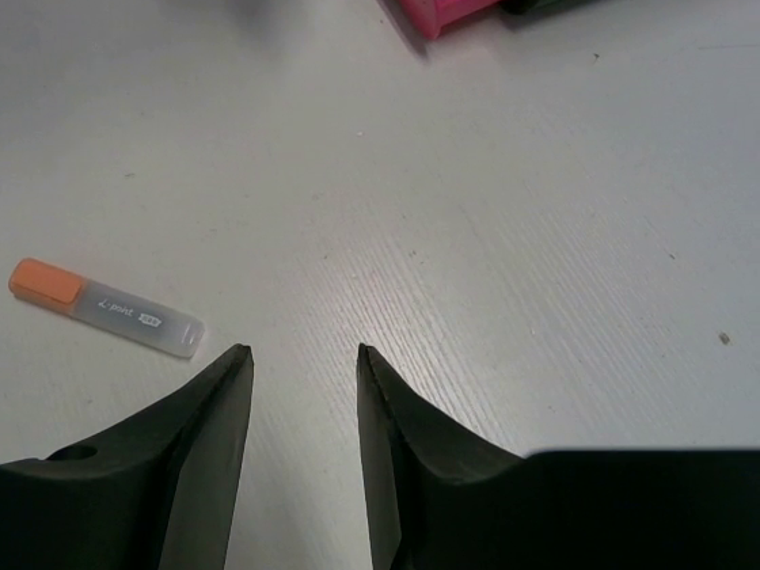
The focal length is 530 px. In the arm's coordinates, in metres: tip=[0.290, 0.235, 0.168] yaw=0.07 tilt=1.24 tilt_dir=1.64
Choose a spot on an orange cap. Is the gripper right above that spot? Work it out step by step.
Orange cap: at (41, 284)
Going straight down, the gripper lands at: (313, 425)
Error right in the picture ≈ -0.157 m
Error up in the picture ≈ 0.075 m
Picture right, in the arm's axes = (cos(yaw), sin(yaw)) = (cos(0.07), sin(0.07)) = (0.998, 0.070)
Picture up, in the arm's axes = (-sin(yaw), cos(yaw)) = (-0.070, 0.998)
Move = error right × picture right + error up × picture up = -0.157 × (0.998, 0.070) + 0.075 × (-0.070, 0.998) = (-0.162, 0.064) m
Target = tip + move = (0.290, 0.235) + (-0.162, 0.064) = (0.128, 0.299) m
Distance to move = √((-0.162)² + 0.064²) = 0.174 m
Lined up (within 0.02 m)? 0.174 ≥ 0.02, so no
